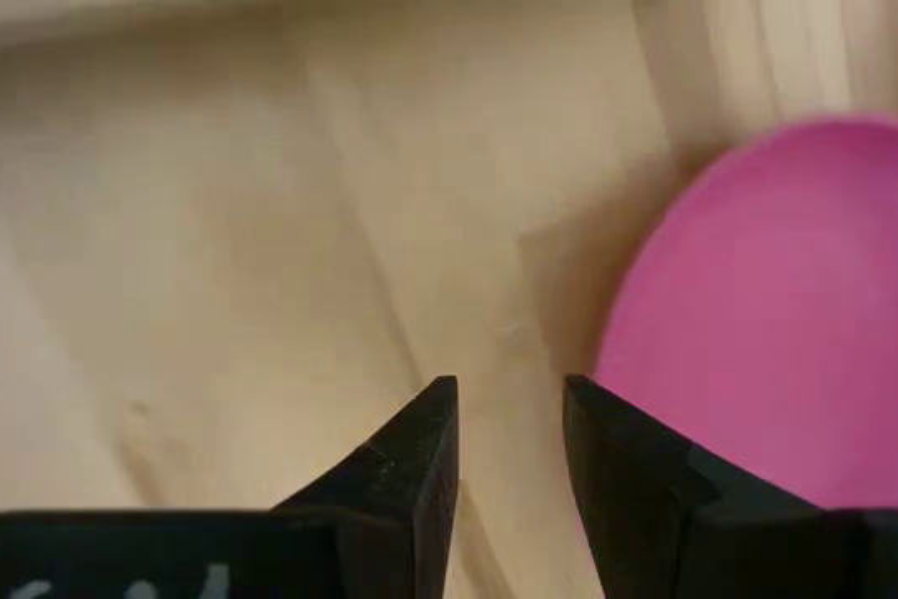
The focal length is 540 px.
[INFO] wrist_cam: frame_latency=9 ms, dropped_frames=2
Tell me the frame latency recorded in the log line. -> The frame latency is 9 ms.
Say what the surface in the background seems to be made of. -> It seems to be made of light-coloured wood.
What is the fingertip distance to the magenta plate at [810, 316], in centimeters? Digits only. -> 17.4
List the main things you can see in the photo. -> Pink plate, wooden surface, black gripper jaws
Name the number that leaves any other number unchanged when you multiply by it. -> One
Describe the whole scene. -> Two black gripper jaws reach in from the bottom of the view over a light wooden surface. A bright pink, round plate-like object is partly visible on the right, casting a soft shadow to its left. The image is slightly blurry.
